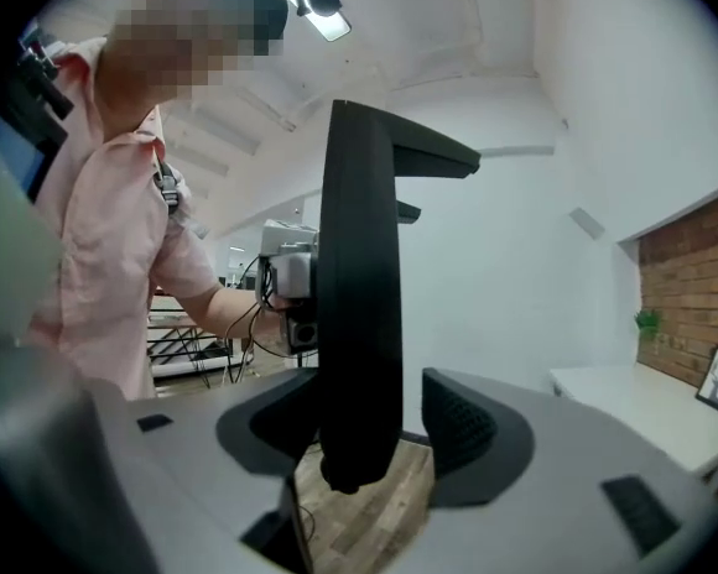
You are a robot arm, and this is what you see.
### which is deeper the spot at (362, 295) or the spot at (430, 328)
The spot at (430, 328)

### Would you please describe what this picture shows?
A gripper's grey and black jaws are in the foreground with a tall black angled object upright between them, while a person in a light pink shirt stands on the left in a white-walled room with a wooden floor and a brick-patterned section on the right.

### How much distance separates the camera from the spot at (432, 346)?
106.9 cm

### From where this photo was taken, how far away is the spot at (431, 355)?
107.1 cm

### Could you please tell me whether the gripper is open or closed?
It is open.

